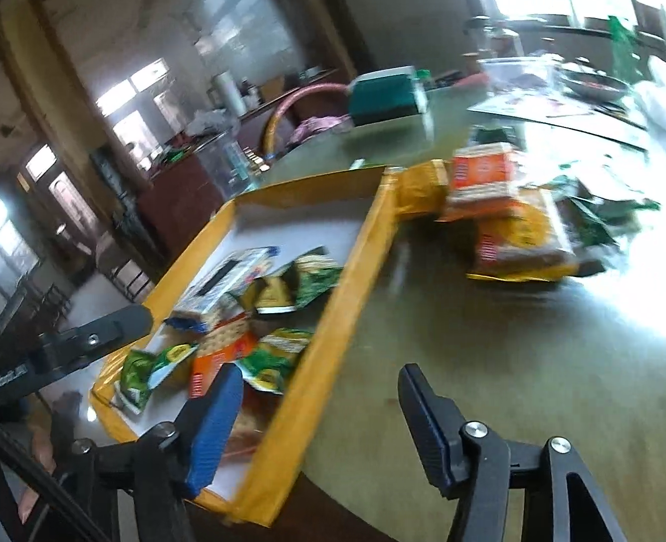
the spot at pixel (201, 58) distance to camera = 1177 millimeters.
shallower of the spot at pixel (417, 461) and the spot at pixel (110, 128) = The spot at pixel (417, 461).
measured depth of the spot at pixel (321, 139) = 601 millimeters.
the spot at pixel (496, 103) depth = 441 millimeters.
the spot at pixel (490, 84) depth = 516 millimeters.
